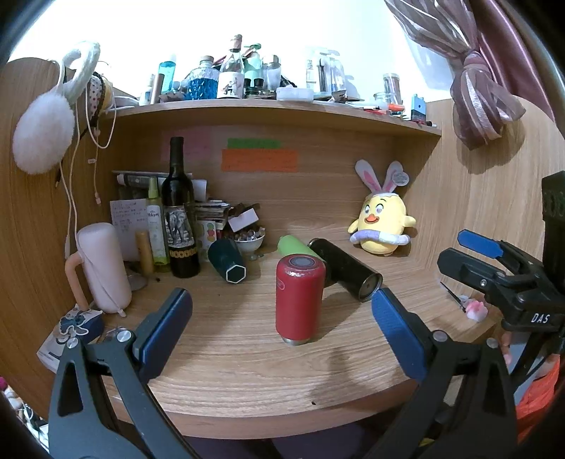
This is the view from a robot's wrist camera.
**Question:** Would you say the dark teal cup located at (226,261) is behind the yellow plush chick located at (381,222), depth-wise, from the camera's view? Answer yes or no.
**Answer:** no

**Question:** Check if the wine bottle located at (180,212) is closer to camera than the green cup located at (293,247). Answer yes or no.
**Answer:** yes

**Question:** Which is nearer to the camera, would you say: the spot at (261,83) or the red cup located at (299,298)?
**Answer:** It looks like the red cup located at (299,298) is nearer.

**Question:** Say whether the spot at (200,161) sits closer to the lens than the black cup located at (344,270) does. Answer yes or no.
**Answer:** no

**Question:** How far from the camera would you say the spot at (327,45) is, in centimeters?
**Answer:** The camera is 49.4 cm from the spot at (327,45).

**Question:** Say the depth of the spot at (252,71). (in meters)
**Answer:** About 0.416 m.

